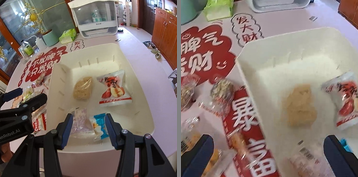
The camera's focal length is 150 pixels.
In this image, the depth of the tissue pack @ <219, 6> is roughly 43.4 cm.
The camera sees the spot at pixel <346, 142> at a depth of 23.4 cm.
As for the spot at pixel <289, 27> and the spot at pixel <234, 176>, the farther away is the spot at pixel <289, 27>.
